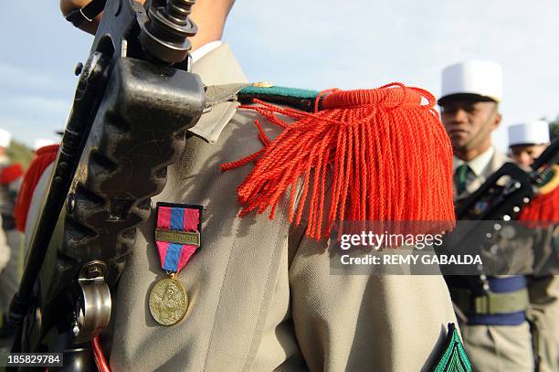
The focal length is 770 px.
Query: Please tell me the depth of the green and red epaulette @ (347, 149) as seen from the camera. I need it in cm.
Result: 57.2 cm
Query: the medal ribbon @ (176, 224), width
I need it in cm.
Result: 3.2 cm
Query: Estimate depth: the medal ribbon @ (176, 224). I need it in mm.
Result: 602 mm
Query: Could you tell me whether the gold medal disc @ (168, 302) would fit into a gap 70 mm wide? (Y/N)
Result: Y
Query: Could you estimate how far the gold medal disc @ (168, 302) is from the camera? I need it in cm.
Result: 58.8 cm
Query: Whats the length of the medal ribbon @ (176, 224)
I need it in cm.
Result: 5.1 cm
